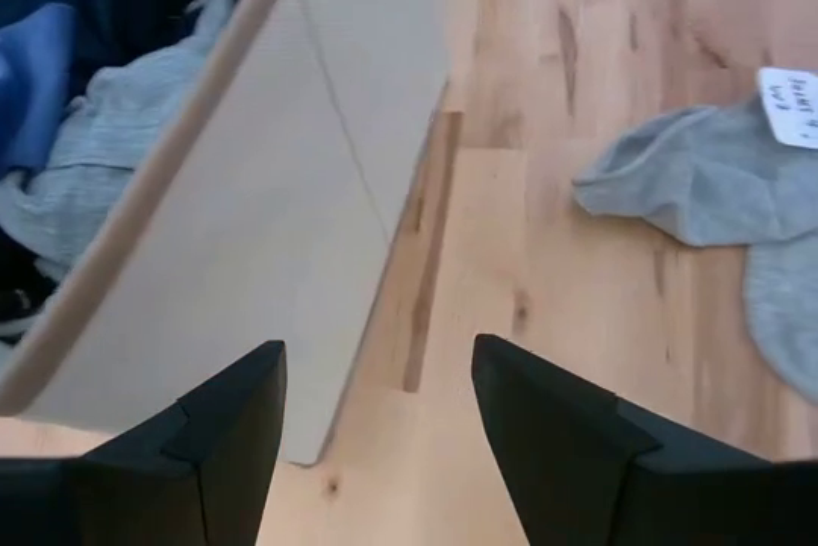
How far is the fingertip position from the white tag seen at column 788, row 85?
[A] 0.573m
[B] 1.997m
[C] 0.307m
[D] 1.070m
[C]
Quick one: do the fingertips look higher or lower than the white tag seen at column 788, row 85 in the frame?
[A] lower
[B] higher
[A]
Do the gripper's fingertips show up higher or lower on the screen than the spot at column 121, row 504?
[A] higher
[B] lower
[A]
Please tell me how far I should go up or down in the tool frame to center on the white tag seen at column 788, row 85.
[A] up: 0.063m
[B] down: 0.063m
[A]
